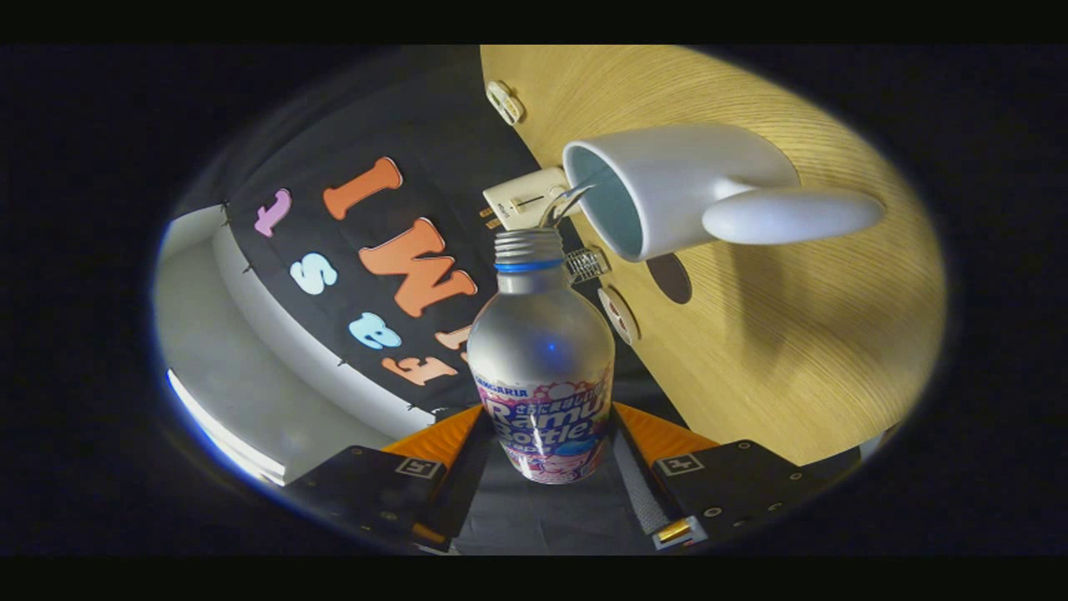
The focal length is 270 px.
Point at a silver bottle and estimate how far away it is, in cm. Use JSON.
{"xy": [539, 340], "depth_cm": 9.9}
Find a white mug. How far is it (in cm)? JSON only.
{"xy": [698, 186], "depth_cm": 8.4}
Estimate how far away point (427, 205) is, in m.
0.718
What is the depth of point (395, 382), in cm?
132.4
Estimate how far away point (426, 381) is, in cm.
135.7
